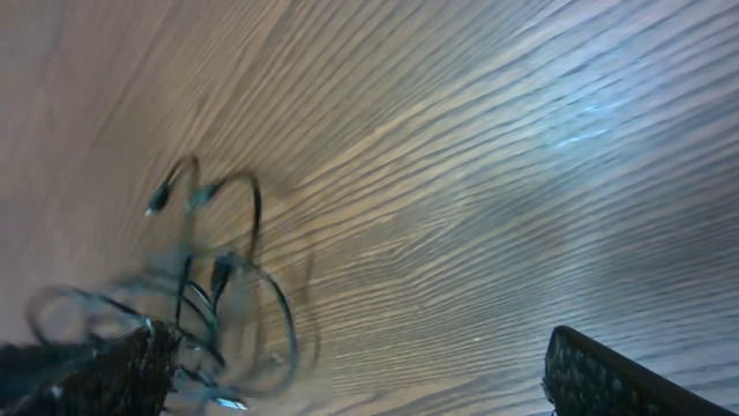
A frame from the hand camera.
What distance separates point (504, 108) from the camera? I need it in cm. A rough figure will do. 19 cm.
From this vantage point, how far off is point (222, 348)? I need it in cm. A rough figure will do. 38 cm.
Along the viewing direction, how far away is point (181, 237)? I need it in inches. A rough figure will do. 15 in.
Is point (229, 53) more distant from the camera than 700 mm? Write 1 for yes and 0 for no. 0
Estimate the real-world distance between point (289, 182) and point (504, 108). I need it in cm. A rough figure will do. 17 cm.
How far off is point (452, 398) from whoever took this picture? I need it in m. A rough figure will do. 0.24 m.
